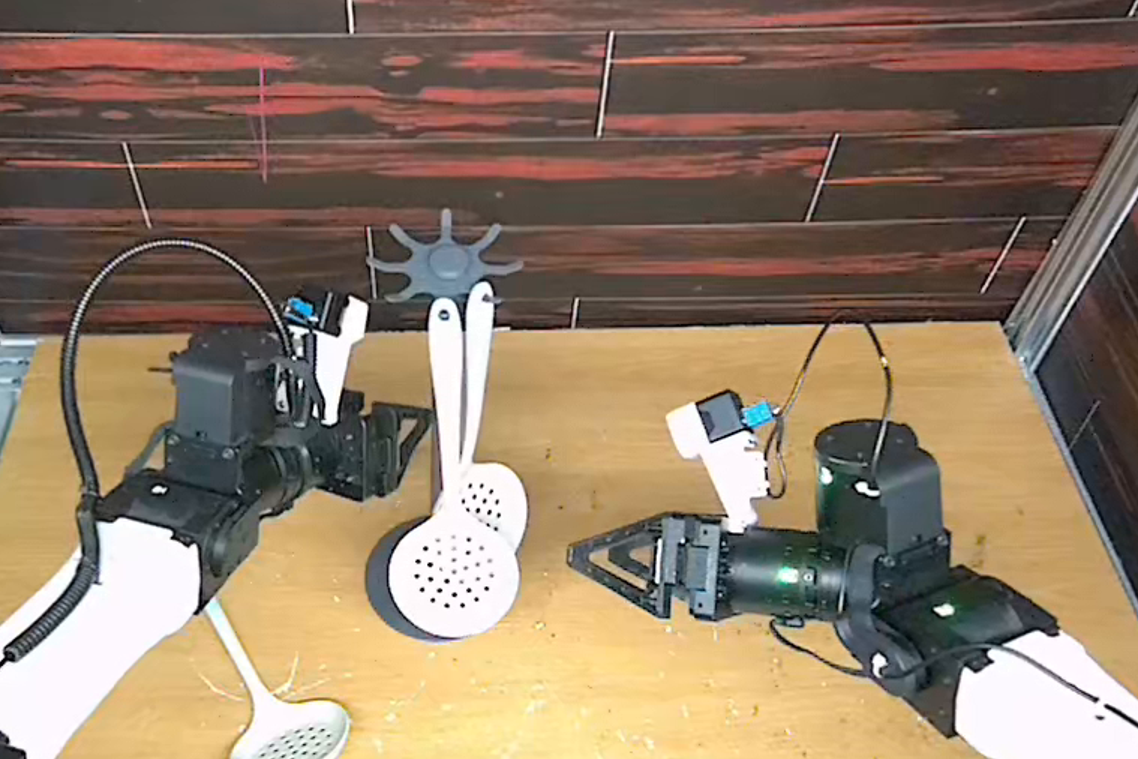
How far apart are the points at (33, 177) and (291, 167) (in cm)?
25.6
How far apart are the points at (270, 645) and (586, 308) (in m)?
0.521
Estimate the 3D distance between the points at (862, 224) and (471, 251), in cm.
58.6
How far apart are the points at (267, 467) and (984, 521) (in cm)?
74.7
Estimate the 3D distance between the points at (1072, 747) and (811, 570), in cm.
18.6
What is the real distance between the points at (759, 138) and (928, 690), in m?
0.617
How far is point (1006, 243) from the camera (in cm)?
116.3
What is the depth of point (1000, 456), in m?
1.158
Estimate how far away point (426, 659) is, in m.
0.985
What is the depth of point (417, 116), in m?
1.021
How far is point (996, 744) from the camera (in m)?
0.563
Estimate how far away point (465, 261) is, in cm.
72.2
